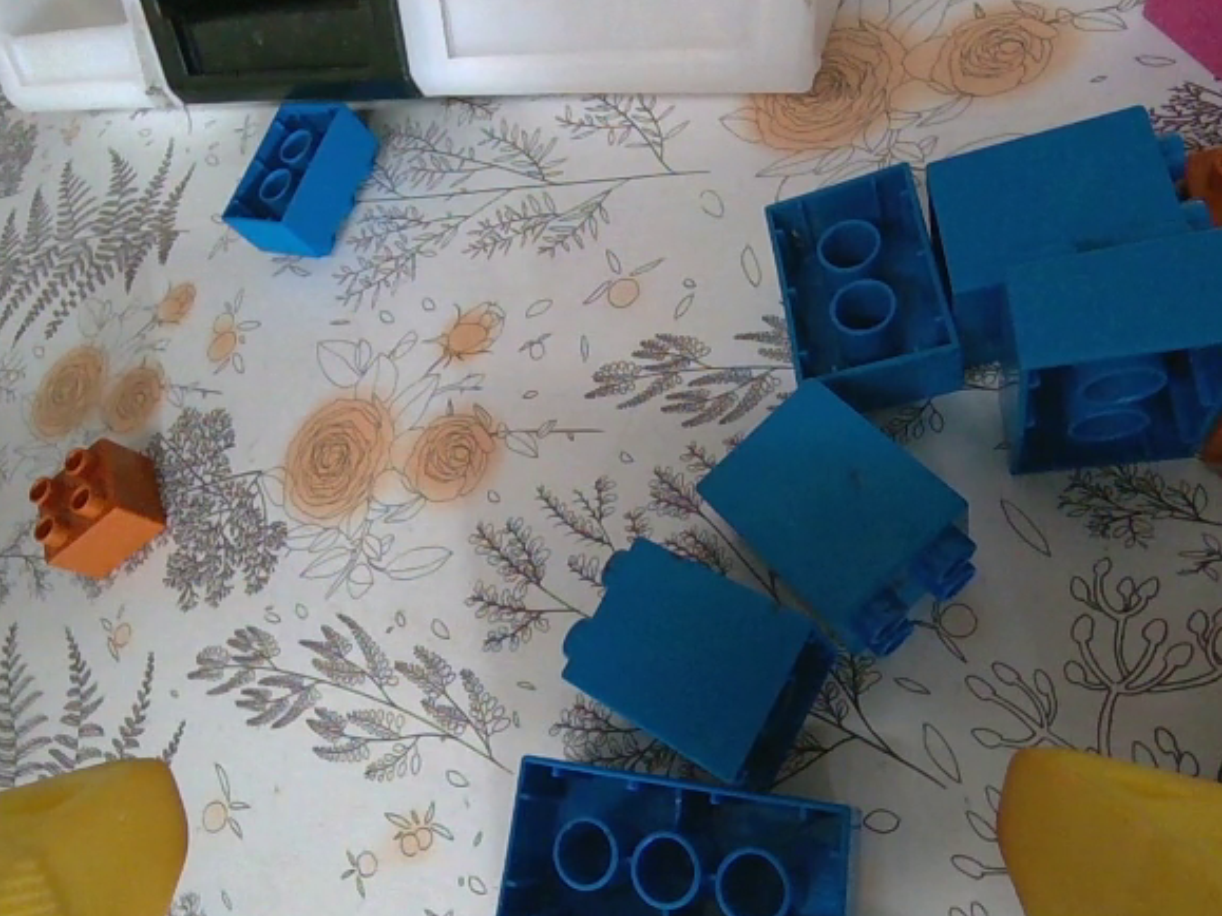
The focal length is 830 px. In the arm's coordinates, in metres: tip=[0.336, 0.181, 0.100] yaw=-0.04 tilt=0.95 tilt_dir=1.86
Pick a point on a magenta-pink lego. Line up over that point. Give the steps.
Magenta-pink lego: pixel (1201, 13)
Spot straight below the gripper: (744, 820)
Offset right in the picture ≈ 0.116 m
Offset up in the picture ≈ 0.157 m
Picture right, in the arm's axes = (cos(yaw), sin(yaw)) = (cos(-0.04), sin(-0.04)) = (0.999, -0.040)
Picture up, in the arm's axes = (-sin(yaw), cos(yaw)) = (0.040, 0.999)
Move = offset right × picture right + offset up × picture up = 0.116 × (0.999, -0.040) + 0.157 × (0.040, 0.999) = (0.122, 0.152) m
Target = tip + move = (0.336, 0.181) + (0.122, 0.152) = (0.458, 0.333) m
Length of the move = √(0.122² + 0.152²) = 0.195 m
Already lined up (within 0.02 m)? 0.195 ≥ 0.02, so no
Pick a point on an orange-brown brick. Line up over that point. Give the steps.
Orange-brown brick: pixel (100, 509)
Spot straight below the gripper: (744, 820)
Offset right in the picture ≈ -0.190 m
Offset up in the picture ≈ 0.095 m
Picture right, in the arm's axes = (cos(yaw), sin(yaw)) = (cos(-0.04), sin(-0.04)) = (0.999, -0.040)
Picture up, in the arm's axes = (-sin(yaw), cos(yaw)) = (0.040, 0.999)
Move = offset right × picture right + offset up × picture up = -0.190 × (0.999, -0.040) + 0.095 × (0.040, 0.999) = (-0.186, 0.103) m
Target = tip + move = (0.336, 0.181) + (-0.186, 0.103) = (0.150, 0.284) m
Length of the move = √((-0.186)² + 0.103²) = 0.213 m
Already lined up (within 0.02 m)? 0.213 ≥ 0.02, so no
